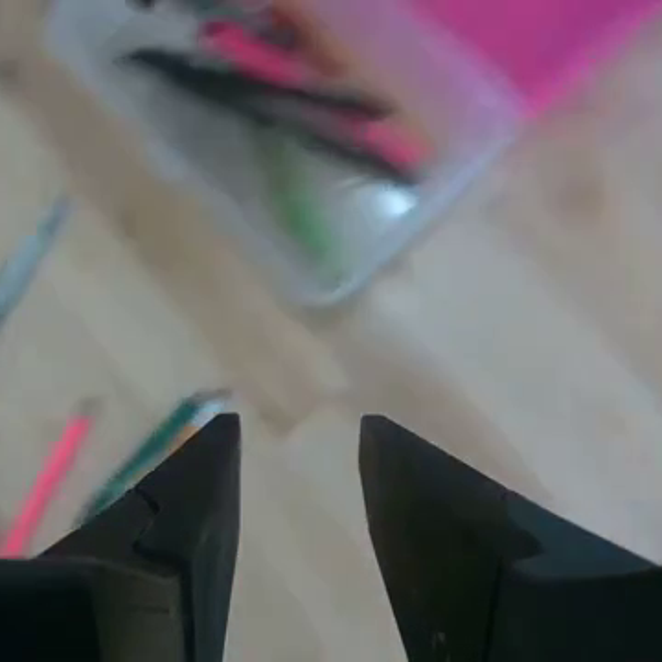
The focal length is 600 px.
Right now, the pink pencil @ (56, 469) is 23.1cm from the gripper tips.
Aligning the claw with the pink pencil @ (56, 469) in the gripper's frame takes 10.8cm to the left and 11.6cm down.
